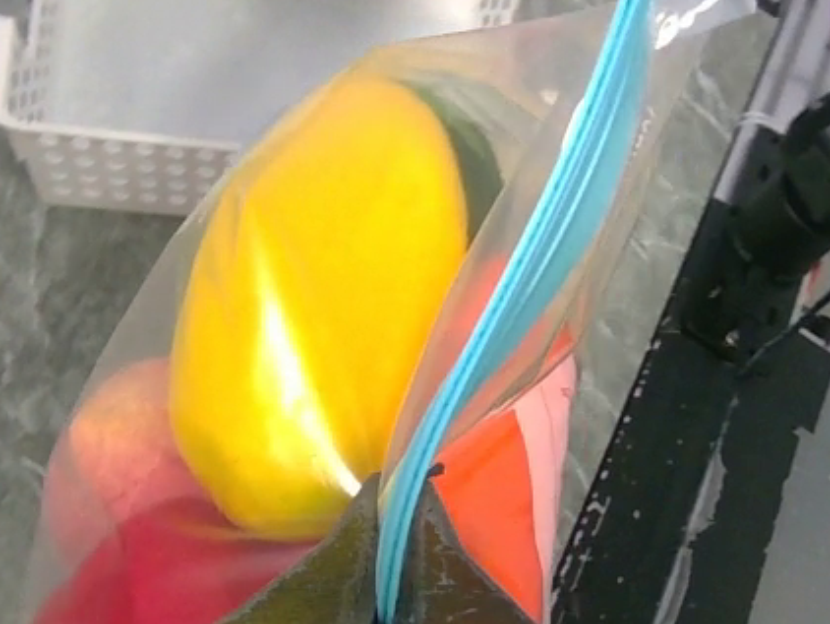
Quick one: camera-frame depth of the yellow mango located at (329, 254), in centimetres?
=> About 16.3 centimetres
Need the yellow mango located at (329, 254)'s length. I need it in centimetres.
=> About 9.7 centimetres
